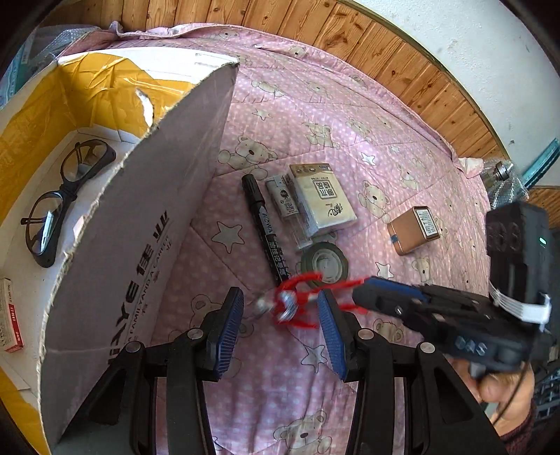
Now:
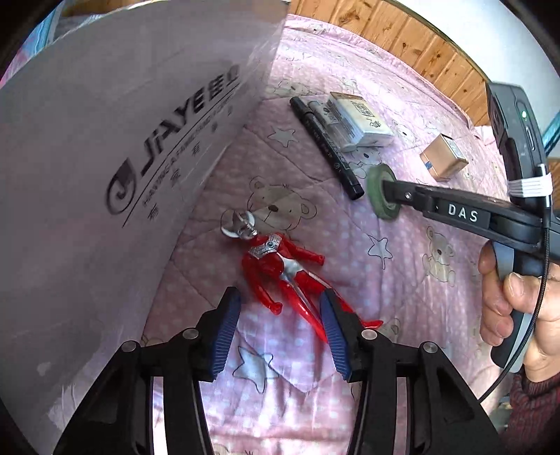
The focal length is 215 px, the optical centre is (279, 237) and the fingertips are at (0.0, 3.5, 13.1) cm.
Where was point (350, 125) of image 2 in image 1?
[306, 214]
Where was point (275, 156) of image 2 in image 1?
[217, 266]
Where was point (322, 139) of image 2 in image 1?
[265, 243]
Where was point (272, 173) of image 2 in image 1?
[213, 287]
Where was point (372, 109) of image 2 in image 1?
[339, 179]
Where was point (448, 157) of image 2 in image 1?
[418, 234]
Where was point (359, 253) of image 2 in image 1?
[292, 363]
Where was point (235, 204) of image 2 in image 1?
[179, 325]
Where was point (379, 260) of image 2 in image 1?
[311, 368]
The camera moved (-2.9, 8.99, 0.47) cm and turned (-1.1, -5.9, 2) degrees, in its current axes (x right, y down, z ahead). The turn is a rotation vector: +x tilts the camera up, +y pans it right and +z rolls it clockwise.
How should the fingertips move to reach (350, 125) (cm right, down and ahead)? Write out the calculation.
In image 1: (306, 214)
Lens distortion: too large to triangulate
Estimated depth ~ 19.4 cm
Right of the camera ~ 7.4 cm
Down from the camera ~ -11.7 cm
From the fingertips = (right, down, depth) - fingertips = (7.4, -11.7, 19.4) - (0.0, 3.5, 13.1) = (7.4, -15.2, 6.3) cm
Would the fingertips close on that exact spot? no
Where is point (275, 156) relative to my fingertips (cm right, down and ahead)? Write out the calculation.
In image 1: (217, 266)
Lens distortion: small
Without the rotation = (217, 266) rotated by (1.1, 5.9, -2) degrees = (241, 263)
Parallax in y = 263 - 156 = 107 px
Pixels from centre = 263 - 237 = 26 px
Depth = (focal length * move down - pixels from centre * move ahead) / parallax = (215 * 8.99 - 26 * 0.47) / 107 = (1932.85 - 12.22) / 107 = 1920.63 / 107 = 17.9 cm
Right of the camera ~ -0.4 cm
Down from the camera ~ -7.0 cm
From the fingertips = (right, down, depth) - fingertips = (-0.4, -7.0, 17.9) - (0.0, 3.5, 13.1) = (-0.4, -10.5, 4.8) cm
Would the fingertips close on that exact spot? no
